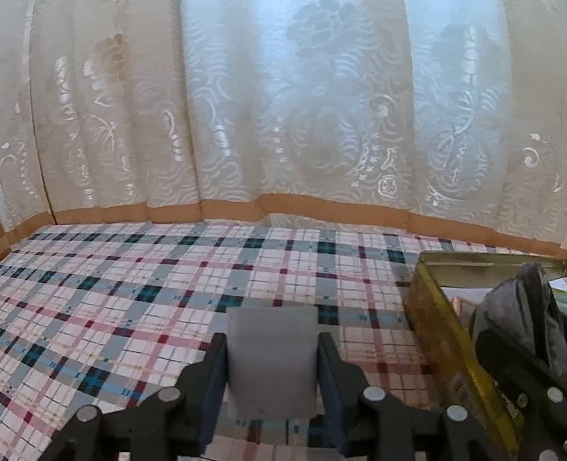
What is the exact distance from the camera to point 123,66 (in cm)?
28.6

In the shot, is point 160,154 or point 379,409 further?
point 160,154

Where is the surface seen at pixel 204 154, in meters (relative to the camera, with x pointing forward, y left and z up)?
(0.337, 0.097, 0.098)

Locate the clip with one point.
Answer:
[519,319]

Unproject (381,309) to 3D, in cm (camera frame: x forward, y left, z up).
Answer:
(23.5, -8.9, -6.9)

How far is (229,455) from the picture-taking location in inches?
4.63

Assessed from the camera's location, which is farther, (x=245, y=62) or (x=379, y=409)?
(x=245, y=62)

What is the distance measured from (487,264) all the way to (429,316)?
119mm

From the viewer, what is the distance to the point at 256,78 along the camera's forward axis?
316 millimetres

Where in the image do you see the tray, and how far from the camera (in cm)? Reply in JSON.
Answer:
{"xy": [445, 338], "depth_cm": 15.9}

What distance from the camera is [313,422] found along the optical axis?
140 millimetres

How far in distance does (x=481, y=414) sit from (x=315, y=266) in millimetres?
217

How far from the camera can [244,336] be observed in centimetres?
10.2

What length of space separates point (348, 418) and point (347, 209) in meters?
0.32

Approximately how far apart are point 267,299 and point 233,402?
15.0 centimetres

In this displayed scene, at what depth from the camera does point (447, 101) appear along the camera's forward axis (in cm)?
27.7

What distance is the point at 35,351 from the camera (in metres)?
0.16

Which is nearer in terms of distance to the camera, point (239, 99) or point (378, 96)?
point (378, 96)

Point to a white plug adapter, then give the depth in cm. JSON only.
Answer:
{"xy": [273, 363], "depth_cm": 9.9}

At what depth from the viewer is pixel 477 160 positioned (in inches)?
11.78
